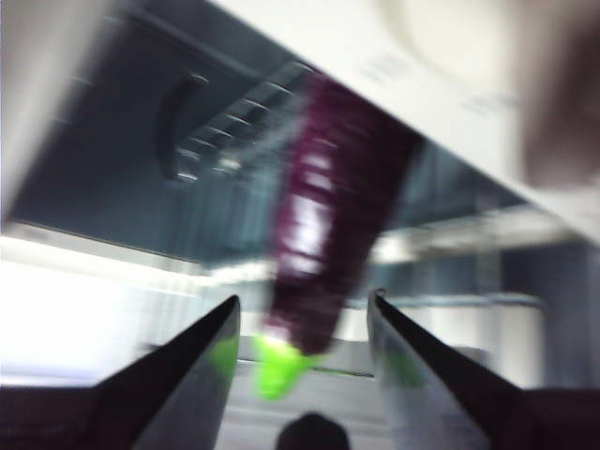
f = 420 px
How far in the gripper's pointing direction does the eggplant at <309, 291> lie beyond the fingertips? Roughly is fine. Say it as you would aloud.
Seven millimetres
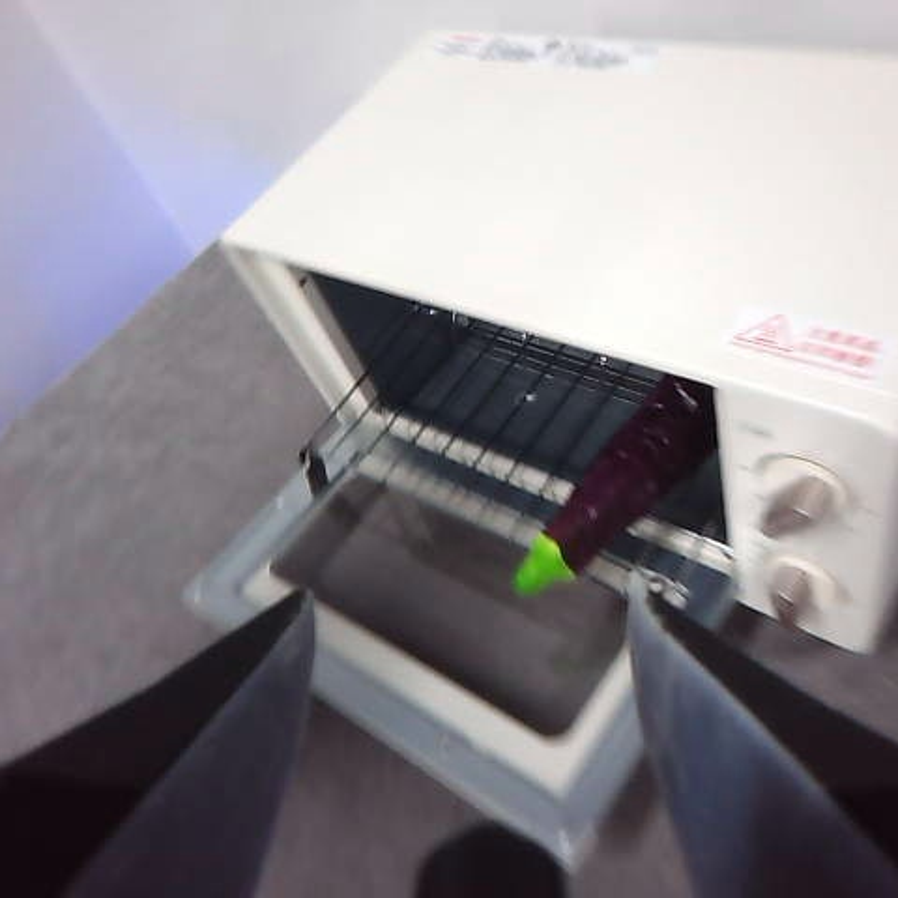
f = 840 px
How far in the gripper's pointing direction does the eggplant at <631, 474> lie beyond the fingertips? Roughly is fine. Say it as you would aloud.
Two hundred sixty millimetres
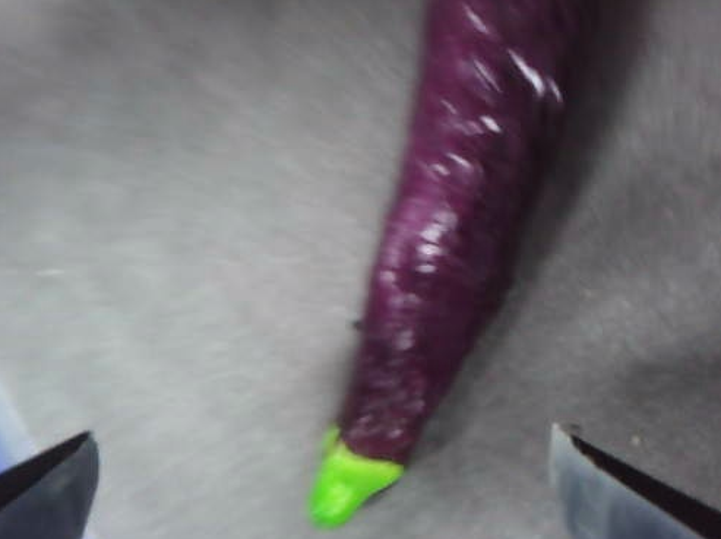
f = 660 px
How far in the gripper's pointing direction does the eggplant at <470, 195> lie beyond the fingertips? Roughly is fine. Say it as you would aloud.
Thirty-six millimetres
